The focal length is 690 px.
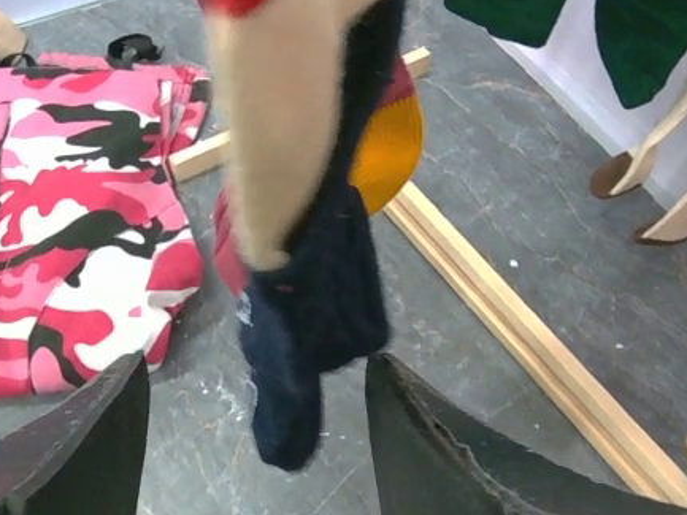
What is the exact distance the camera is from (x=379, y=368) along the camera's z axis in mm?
130

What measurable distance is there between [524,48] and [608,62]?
9.68 inches

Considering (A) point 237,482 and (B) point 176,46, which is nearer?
(A) point 237,482

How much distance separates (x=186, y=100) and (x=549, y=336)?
0.366 metres

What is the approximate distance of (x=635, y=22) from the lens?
0.432 metres

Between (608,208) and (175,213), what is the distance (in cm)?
36.1

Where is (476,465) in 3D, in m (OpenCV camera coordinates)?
(0.017, 0.026, 0.087)

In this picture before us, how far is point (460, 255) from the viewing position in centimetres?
51.8

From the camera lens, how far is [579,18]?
0.656 metres

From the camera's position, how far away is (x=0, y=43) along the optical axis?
2.059 ft

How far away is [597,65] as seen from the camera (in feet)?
2.156

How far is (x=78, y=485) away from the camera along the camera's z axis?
0.076m

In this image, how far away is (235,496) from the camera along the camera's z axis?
435mm

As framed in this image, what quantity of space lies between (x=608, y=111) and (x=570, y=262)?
17.1 centimetres

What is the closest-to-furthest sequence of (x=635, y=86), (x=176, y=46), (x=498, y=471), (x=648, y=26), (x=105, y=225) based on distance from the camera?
(x=498, y=471)
(x=648, y=26)
(x=635, y=86)
(x=105, y=225)
(x=176, y=46)

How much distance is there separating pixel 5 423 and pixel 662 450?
0.428m

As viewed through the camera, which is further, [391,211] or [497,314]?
[391,211]

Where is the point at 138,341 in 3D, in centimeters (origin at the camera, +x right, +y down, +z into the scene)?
(-13.8, 5.7, 44.7)

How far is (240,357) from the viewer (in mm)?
492

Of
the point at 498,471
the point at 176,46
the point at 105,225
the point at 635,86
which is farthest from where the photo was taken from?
the point at 176,46

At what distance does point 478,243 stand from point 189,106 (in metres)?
0.280

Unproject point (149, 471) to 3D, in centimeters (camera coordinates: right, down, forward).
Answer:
(-12.8, 14.2, 43.7)

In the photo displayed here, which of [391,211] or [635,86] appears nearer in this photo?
[635,86]
